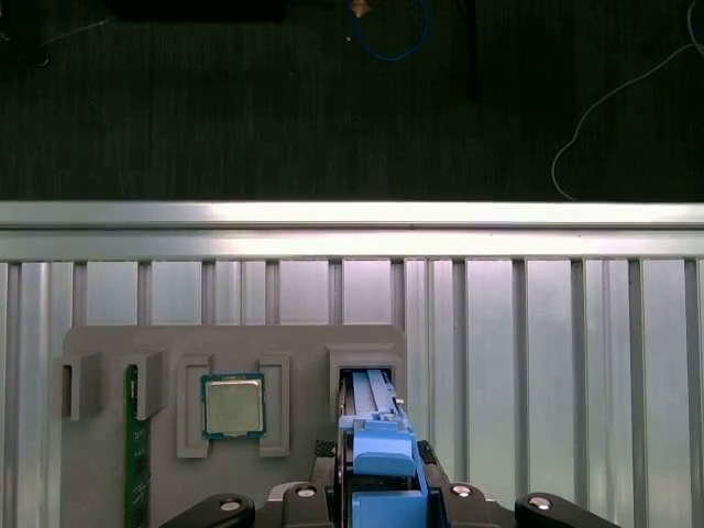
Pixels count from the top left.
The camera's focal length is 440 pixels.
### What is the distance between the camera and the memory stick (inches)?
9.6in

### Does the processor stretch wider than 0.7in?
Yep

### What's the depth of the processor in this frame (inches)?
9.8in

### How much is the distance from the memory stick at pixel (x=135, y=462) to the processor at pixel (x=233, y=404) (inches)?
2.5in

